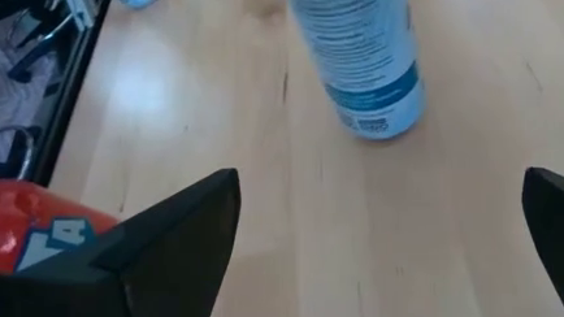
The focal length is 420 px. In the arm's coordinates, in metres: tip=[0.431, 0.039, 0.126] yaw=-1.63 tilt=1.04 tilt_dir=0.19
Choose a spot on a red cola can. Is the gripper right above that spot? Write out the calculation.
Red cola can: at (3, 225)
Where the gripper would land: (465, 294)
Offset right in the image: about -0.166 m
Offset up in the image: about 0.013 m
Image right, in the arm's axes = (cos(yaw), sin(yaw)) = (cos(-1.63), sin(-1.63)) = (-0.059, -0.998)
Image up, in the arm's axes = (-sin(yaw), cos(yaw)) = (0.998, -0.059)
Move = offset right * image right + offset up * image up = -0.166 * (-0.059, -0.998) + 0.013 * (0.998, -0.059) = (0.023, 0.165) m
New position = tip + move = (0.431, 0.039) + (0.023, 0.165) = (0.454, 0.204) m
Distance to move = sqrt(0.023^2 + 0.165^2) = 0.167 m
Lined up (within 0.02 m)? 0.167 >= 0.02, so no
